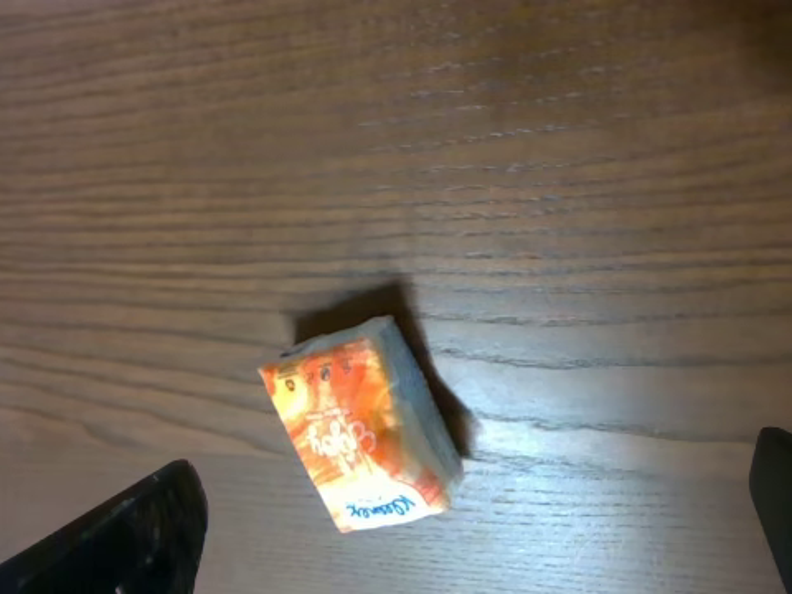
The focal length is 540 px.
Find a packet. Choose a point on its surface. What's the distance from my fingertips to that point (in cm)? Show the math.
Where the fingertips would meet: pixel (459, 491), depth ≈ 9.5 cm
Packet: pixel (345, 381), depth ≈ 18.3 cm
Ahead = object depth − fingertip depth = 18.3 − 9.5 = 8.8 cm
Right of the fingertips ≈ -3.9 cm
Down from the fingertips ≈ -0.5 cm
Distance = √(ahead² + right² + down²) = √(8.8² + (-3.9)² + (-0.5)²) = 9.6 cm
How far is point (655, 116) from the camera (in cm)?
16.8
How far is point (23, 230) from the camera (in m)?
0.235
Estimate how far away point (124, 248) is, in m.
0.226
